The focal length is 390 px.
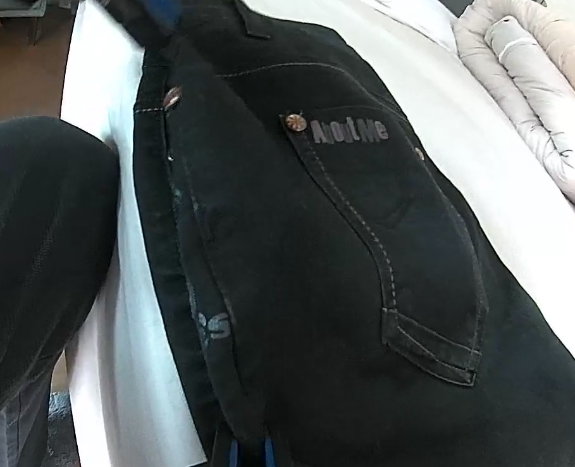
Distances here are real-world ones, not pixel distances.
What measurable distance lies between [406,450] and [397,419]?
13mm

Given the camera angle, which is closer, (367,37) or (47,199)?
(47,199)

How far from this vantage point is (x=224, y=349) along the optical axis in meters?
0.113

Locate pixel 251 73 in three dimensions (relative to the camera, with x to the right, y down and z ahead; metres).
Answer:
(-0.014, -0.075, 0.170)

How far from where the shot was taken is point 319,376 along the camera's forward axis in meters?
0.118

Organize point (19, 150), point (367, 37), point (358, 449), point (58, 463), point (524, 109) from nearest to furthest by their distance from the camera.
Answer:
point (358, 449)
point (19, 150)
point (58, 463)
point (367, 37)
point (524, 109)

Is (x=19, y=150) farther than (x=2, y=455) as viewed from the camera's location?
No

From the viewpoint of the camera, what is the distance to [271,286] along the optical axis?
12.3 cm

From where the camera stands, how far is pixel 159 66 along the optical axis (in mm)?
174

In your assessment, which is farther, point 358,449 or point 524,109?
point 524,109

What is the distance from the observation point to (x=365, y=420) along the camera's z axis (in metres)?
0.119

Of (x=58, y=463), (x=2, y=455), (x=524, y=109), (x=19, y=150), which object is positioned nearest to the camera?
(x=19, y=150)

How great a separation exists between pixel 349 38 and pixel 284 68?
0.372 m

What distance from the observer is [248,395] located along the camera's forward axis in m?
0.108

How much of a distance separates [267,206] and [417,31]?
1.110m

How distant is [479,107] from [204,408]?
2.727 ft

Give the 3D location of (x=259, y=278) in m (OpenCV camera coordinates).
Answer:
(-0.009, 0.014, 0.123)

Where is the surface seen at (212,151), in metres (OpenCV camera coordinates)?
(-0.026, -0.031, 0.141)

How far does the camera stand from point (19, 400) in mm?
212

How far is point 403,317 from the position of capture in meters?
0.134

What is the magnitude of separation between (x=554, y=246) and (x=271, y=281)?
0.562 meters

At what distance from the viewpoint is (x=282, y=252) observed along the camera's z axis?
128 mm
